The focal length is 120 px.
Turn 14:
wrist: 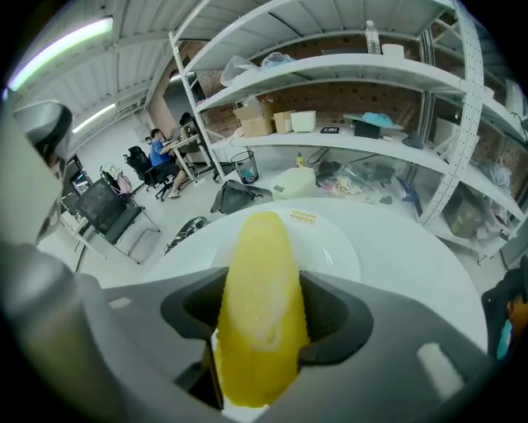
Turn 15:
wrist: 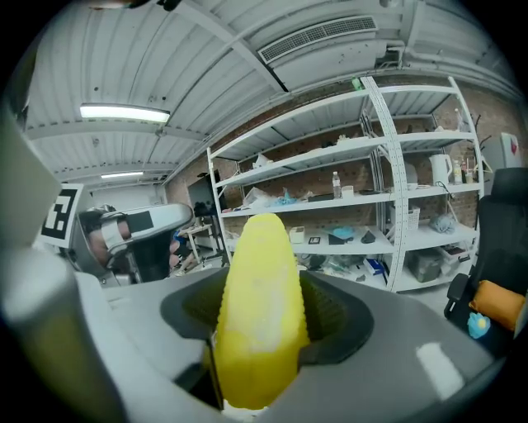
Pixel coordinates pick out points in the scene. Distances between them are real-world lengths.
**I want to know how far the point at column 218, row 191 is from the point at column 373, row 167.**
78.9in

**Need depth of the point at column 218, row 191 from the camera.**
70.4in

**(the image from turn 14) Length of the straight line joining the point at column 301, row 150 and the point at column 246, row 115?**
27.5in

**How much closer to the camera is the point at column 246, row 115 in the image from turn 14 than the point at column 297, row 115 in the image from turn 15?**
7.5in

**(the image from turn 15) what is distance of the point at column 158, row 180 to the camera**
167.5in

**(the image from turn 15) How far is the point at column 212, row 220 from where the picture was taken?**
94.9in

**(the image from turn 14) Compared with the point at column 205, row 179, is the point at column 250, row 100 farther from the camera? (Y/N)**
N

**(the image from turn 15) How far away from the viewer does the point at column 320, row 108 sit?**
33.5in

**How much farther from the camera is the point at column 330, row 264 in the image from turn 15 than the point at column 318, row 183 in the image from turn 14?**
10.3in

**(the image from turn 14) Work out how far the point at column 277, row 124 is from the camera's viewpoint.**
29.8in

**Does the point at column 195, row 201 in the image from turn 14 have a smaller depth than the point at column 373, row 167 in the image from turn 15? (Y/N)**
N

